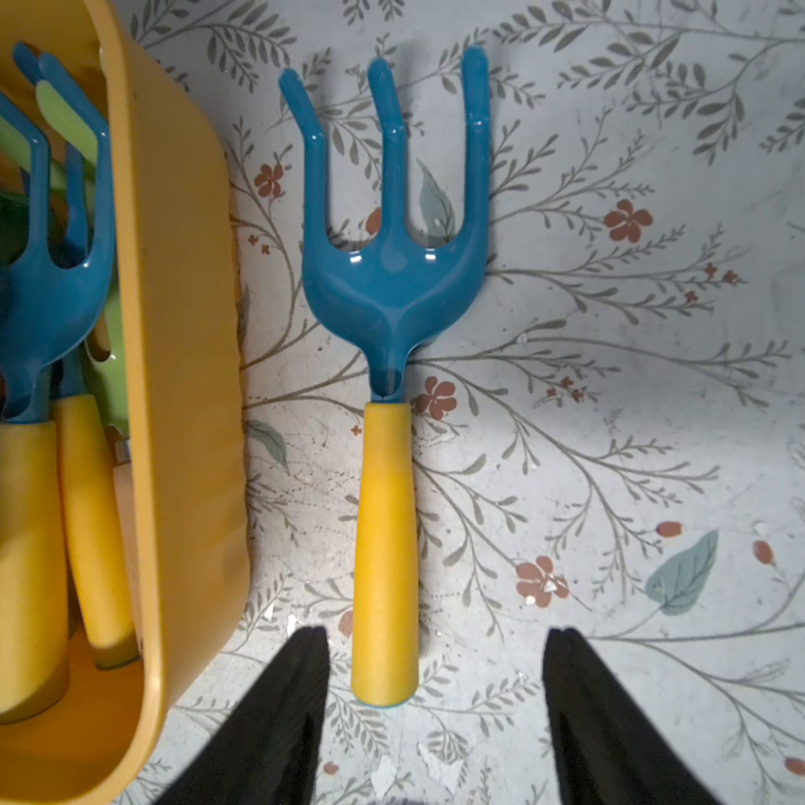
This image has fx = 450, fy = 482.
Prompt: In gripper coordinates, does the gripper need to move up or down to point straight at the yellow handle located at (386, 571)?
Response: down

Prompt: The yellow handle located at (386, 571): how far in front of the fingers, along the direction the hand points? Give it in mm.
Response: 58 mm

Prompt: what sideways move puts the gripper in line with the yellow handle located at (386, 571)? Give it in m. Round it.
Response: left by 0.02 m

